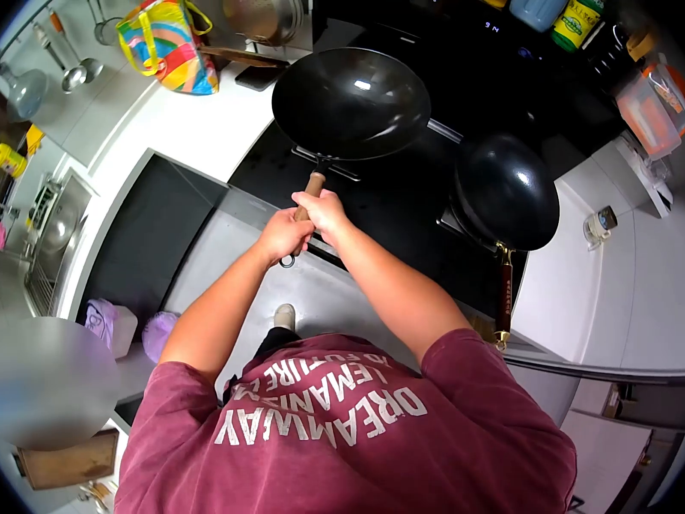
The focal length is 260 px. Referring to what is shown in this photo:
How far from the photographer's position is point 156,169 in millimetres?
1110

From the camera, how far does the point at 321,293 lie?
4.559ft

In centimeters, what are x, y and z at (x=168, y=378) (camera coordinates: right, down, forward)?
(-20.3, 14.2, 23.5)

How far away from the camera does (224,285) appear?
33.8cm

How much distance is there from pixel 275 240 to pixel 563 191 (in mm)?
979

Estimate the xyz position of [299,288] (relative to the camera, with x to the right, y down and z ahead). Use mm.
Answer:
(-232, 169, 1402)

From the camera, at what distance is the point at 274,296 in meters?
1.390

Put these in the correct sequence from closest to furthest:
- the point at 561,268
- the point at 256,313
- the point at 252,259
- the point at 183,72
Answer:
1. the point at 252,259
2. the point at 183,72
3. the point at 561,268
4. the point at 256,313

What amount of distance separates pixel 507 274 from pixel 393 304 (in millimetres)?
288

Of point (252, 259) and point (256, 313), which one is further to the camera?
point (256, 313)

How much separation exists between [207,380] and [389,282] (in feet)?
0.906

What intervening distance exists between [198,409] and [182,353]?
86 mm

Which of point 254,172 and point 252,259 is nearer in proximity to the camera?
point 252,259

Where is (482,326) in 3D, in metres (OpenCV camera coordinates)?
(0.423, 0.212, 0.697)

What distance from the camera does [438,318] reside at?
323 millimetres

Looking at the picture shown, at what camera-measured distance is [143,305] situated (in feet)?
3.538

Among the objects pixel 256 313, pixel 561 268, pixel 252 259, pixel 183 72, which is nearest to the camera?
pixel 252 259

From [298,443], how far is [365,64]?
26.49 inches

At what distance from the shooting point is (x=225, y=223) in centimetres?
140.5

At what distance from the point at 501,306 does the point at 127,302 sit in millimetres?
1573

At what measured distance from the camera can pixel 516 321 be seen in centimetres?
62.2

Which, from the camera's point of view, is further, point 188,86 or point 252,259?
point 188,86

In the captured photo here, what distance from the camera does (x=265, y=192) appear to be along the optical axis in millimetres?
663
